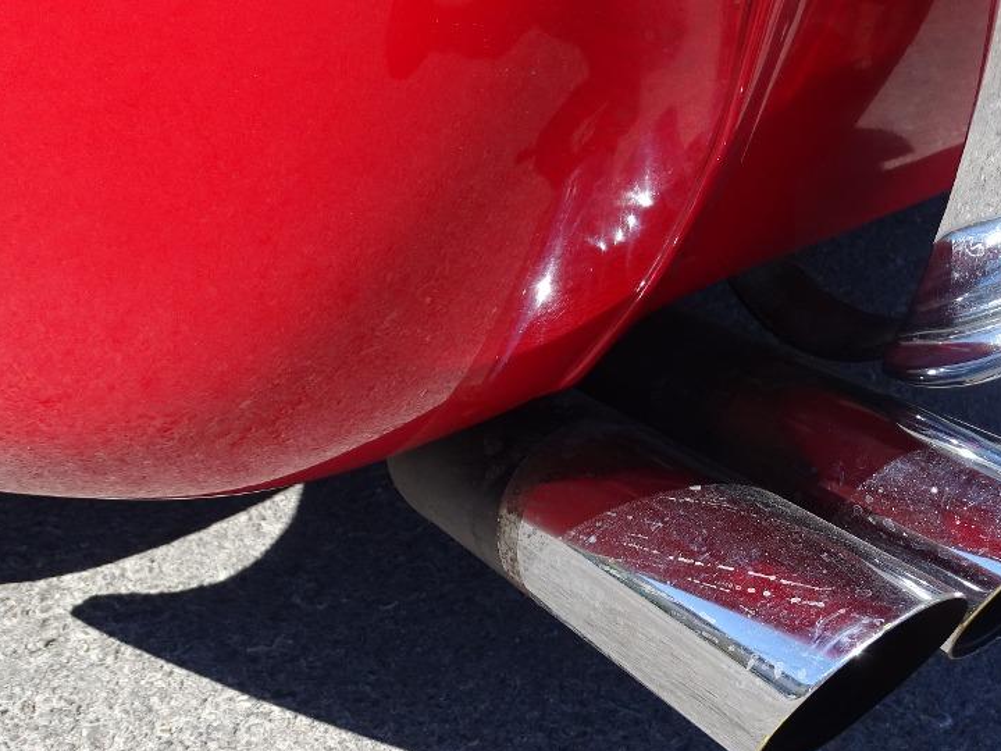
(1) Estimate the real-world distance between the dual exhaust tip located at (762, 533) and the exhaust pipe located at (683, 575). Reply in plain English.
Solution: It comes to 1.2 inches.
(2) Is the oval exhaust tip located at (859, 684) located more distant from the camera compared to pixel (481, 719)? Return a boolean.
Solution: false
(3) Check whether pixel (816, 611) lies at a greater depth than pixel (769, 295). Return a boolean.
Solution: false
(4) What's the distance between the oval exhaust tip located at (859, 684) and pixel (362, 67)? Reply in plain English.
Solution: Estimated: 9.9 inches.
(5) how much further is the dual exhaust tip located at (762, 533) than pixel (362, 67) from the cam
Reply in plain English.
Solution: 4.1 inches farther.
